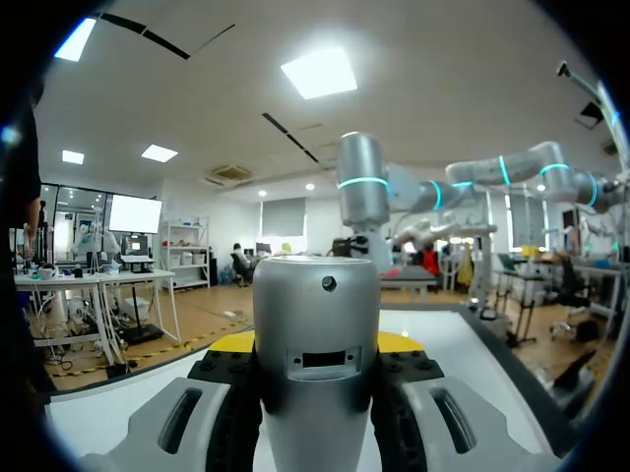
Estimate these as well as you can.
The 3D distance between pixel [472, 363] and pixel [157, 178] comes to 5.6 m.
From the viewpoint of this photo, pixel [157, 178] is 3.7 m away.
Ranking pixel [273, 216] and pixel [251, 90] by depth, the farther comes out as pixel [273, 216].
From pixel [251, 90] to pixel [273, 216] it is 4.0 m.
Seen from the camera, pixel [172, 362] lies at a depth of 0.3 m.
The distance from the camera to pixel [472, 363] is 0.3 m.
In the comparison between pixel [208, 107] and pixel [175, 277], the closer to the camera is pixel [208, 107].
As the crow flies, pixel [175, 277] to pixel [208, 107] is 3.7 m.
